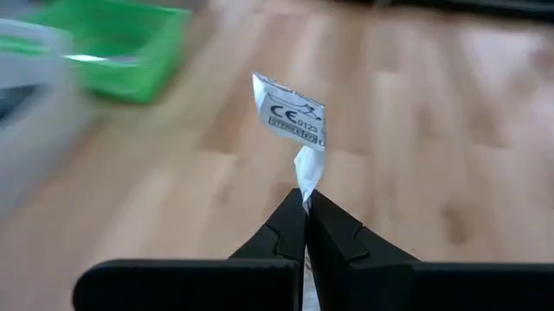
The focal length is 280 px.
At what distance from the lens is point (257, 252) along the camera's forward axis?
0.061 m

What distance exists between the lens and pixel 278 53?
37.3cm

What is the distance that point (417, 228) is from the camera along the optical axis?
0.226 metres

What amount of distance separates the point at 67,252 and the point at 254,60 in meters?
0.280

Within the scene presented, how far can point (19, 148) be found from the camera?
0.213 meters

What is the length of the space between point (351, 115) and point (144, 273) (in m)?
0.294

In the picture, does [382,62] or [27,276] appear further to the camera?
[382,62]

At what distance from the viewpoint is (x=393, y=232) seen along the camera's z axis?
223 millimetres

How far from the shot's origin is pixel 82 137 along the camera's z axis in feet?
0.874

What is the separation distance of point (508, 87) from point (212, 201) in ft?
1.273

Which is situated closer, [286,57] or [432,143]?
[432,143]

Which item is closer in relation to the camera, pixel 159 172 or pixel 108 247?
pixel 108 247

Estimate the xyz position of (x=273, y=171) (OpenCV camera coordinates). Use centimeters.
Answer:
(-0.5, 1.2, 25.3)

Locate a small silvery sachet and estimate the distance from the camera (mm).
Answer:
(289, 110), 82 mm

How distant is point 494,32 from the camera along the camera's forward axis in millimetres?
444

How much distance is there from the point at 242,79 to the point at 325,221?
284mm

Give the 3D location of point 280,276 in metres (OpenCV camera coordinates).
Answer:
(0.000, 0.015, 0.034)

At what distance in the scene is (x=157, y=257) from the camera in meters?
0.201
